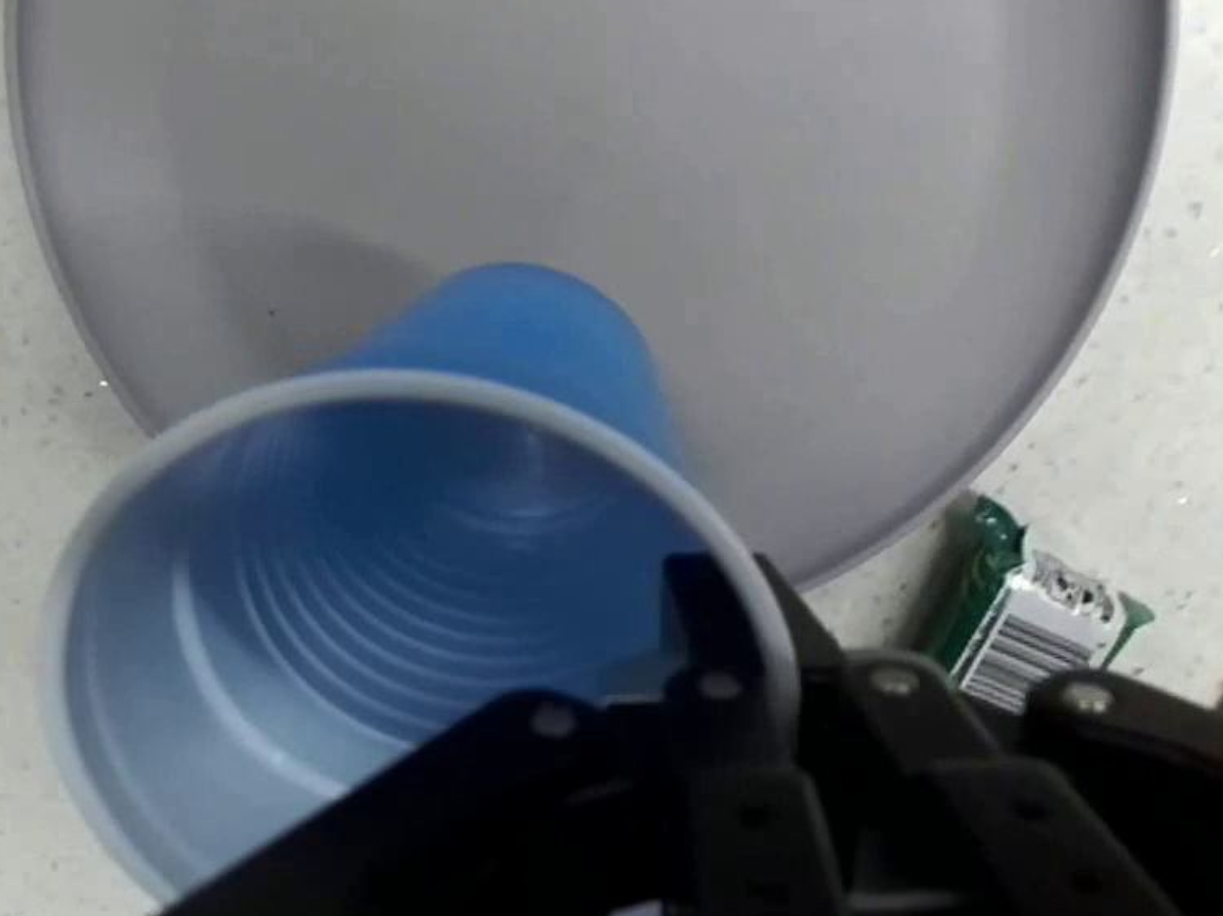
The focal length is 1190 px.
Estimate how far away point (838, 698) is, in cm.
12.8
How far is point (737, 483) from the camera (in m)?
0.31
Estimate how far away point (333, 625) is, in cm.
20.4
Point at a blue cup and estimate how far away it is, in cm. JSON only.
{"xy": [367, 550], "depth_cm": 21.7}
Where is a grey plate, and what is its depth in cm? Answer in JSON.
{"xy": [803, 131], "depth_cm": 28.4}
